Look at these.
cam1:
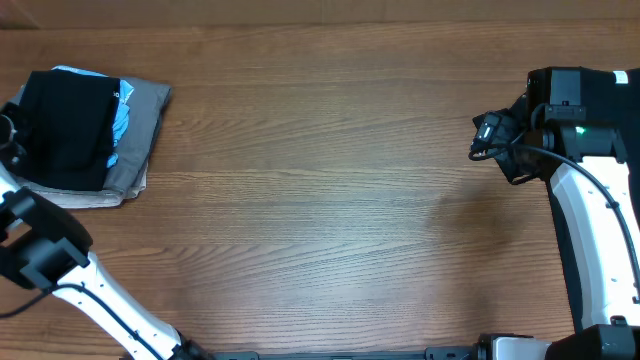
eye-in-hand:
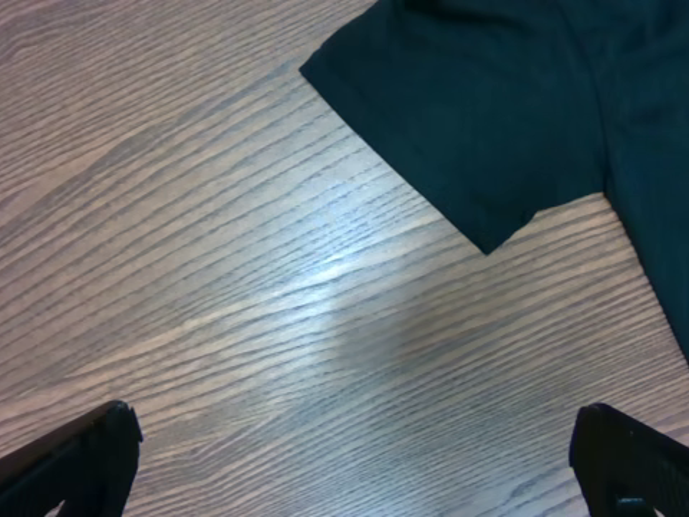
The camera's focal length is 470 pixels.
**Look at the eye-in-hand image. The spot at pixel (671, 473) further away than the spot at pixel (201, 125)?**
No

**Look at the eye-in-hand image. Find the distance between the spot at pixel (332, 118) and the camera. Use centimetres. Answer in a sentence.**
The range from the camera to the spot at pixel (332, 118) is 28cm.

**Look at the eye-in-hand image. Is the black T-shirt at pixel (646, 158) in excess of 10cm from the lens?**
Yes

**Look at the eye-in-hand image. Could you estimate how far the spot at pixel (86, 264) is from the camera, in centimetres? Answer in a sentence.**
The spot at pixel (86, 264) appears at a camera distance of 29cm.

